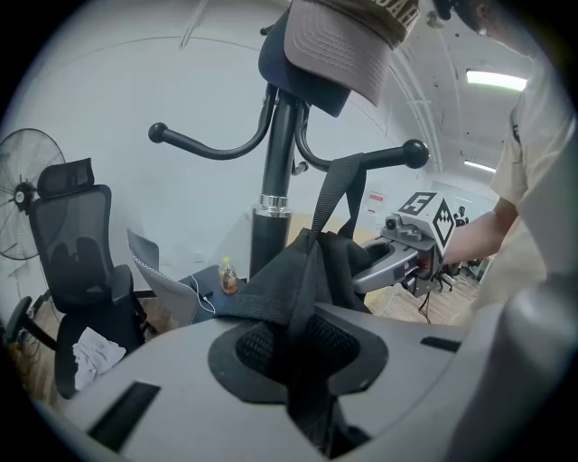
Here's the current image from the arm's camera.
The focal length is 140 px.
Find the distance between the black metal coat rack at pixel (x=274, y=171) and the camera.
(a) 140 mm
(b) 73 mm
a
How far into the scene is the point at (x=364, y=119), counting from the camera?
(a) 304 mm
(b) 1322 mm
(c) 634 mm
b
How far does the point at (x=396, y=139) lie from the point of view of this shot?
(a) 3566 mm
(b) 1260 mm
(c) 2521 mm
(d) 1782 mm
d
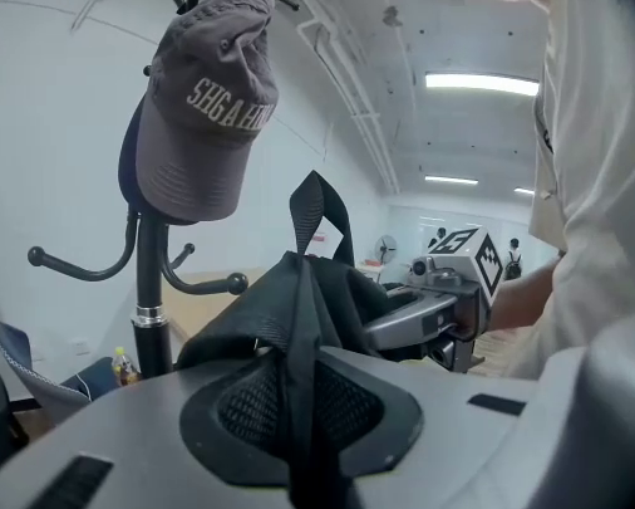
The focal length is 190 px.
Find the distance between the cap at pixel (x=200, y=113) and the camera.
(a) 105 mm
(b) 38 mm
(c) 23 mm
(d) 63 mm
a
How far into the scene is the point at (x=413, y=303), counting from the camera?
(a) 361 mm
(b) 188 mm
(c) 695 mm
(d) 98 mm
b
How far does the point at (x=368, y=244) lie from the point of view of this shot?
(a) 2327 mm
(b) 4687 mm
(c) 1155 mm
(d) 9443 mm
b
